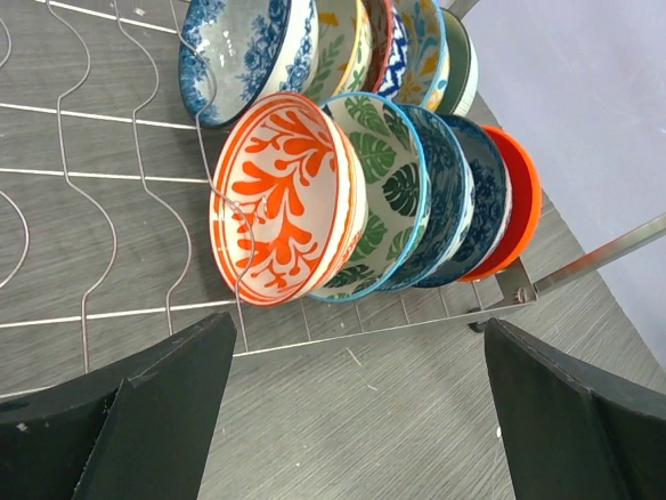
Suppose you drive the end effector forward by 30cm. Would you still come up short of the orange-patterned bowl at pixel (290, 170)?
=> No
Is the plain orange bowl at pixel (520, 231) on the left or right of the gripper as seen in the photo?
=> Right
What's the fingertip-to-target distance if the target is the blue floral bowl at pixel (257, 45) (centimeters)? Roughly is fine.
=> 26cm
Tell me how much farther the gripper must advance to line up with the plain orange bowl at pixel (520, 231). Give it in centimeters. Roughly is fine.
=> 13cm
Need to know: does aligning with the orange-patterned bowl at pixel (290, 170) require a leftward move of the jaws?
=> Yes
